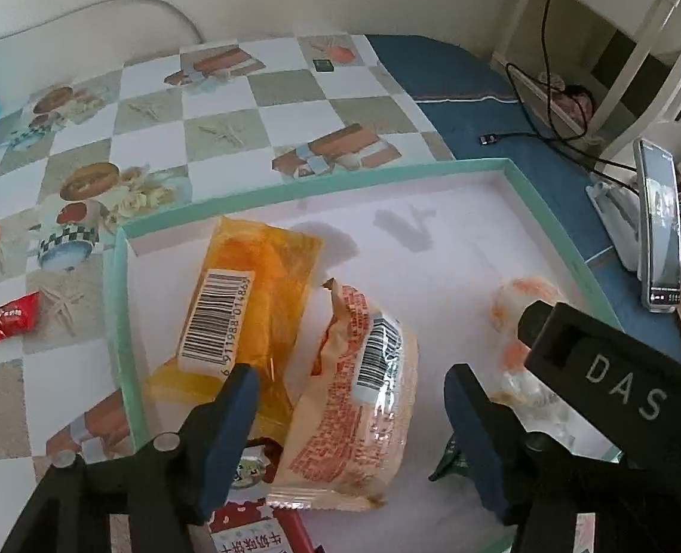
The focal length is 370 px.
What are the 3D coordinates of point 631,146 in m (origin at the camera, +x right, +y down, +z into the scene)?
(0.319, -0.144, 0.291)

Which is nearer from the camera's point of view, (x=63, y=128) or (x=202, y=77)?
(x=63, y=128)

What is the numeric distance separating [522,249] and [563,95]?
0.408 meters

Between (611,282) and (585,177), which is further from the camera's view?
(585,177)

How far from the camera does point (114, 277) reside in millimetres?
167

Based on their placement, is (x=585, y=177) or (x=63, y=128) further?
(x=585, y=177)

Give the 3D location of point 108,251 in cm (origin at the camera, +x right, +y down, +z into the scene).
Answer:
(-15.2, -1.6, 20.5)

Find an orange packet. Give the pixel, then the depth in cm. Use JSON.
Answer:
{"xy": [249, 308], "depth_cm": 15.5}

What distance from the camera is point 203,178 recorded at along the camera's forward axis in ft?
0.805

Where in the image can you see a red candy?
(11, 323)

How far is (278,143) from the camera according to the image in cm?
27.3

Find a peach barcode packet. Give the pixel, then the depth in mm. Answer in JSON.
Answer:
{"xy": [356, 404], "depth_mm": 140}

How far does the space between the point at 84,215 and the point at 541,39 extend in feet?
2.175

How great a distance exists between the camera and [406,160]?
0.939 ft

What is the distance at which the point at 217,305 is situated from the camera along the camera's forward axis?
0.505ft

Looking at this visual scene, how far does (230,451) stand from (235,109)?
28.8 centimetres

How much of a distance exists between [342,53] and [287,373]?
35.1 cm

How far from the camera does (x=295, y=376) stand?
0.184 metres

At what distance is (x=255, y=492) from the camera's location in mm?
131

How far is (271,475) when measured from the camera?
0.135 m
